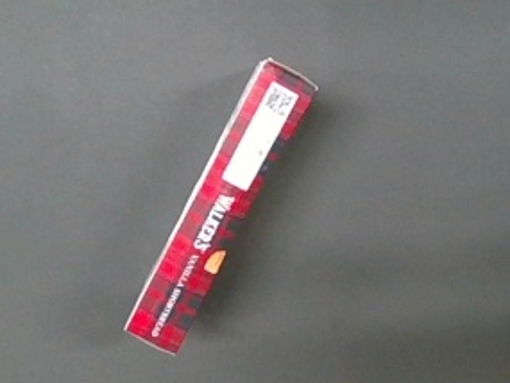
how wide the red snack box is? Use cm. Tell me briefly. 4.0 centimetres, roughly.
what is distance of the red snack box to the camera
Use cm. Tell me briefly. Depth: 46.0 centimetres.
Before I go further, how long is the red snack box? Use cm. Tell me briefly. Around 21.7 centimetres, longest side.
